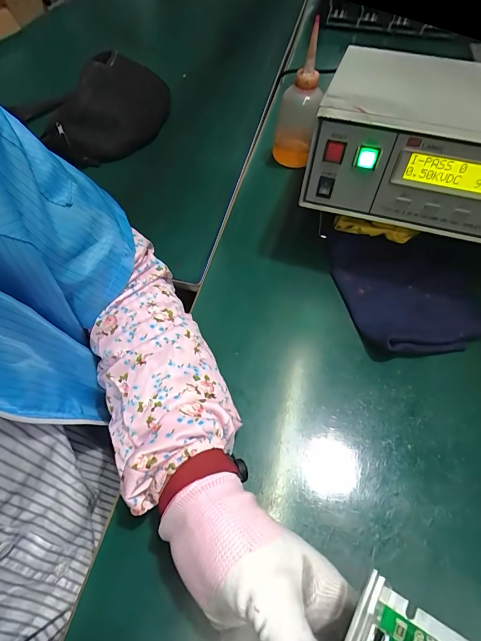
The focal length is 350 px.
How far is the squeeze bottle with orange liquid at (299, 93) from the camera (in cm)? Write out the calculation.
Opposite edges: (319, 14), (281, 165)
Physical span ≈ 21.6 cm
Span in the image = √((319 − 281)² + (165 − 14)²) = 156 px
Depth = focal length × physical span ÷ span in the image = 350 × 21.6 ÷ 156 = 48.5 cm
